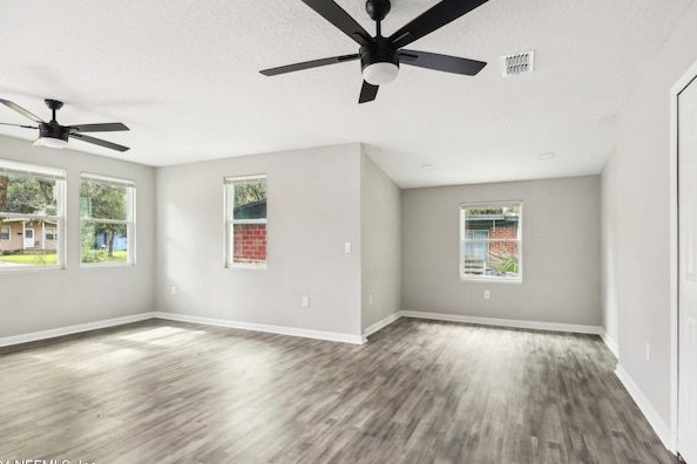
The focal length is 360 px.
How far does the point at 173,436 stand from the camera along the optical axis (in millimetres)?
2357

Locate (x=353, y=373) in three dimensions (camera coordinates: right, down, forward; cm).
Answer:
(5, 142, 360)

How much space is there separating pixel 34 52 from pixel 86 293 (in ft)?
12.7

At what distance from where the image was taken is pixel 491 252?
242 inches

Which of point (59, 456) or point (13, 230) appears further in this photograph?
point (13, 230)

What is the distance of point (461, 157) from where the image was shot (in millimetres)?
4988

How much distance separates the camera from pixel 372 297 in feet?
17.1

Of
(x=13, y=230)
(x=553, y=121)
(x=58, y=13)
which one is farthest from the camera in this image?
(x=13, y=230)

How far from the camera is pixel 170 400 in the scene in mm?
2920

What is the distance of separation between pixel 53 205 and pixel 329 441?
200 inches

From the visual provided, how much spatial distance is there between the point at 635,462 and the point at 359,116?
342 centimetres

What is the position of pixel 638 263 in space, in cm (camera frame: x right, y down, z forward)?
(228, 25, 288)

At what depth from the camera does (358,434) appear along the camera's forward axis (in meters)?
2.42

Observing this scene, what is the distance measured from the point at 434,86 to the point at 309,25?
1.26 m

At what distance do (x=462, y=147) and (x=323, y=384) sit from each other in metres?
3.28

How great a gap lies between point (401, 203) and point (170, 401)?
488 cm

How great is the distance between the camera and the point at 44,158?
15.8 ft

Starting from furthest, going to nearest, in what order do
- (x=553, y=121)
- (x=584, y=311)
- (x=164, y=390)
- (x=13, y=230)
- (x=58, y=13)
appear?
(x=584, y=311) → (x=13, y=230) → (x=553, y=121) → (x=164, y=390) → (x=58, y=13)

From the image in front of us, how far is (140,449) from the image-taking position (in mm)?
2204

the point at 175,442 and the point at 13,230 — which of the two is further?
the point at 13,230

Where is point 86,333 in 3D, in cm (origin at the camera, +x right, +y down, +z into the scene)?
(-375, 145, 508)

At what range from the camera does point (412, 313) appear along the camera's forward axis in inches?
257

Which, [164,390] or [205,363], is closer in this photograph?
[164,390]
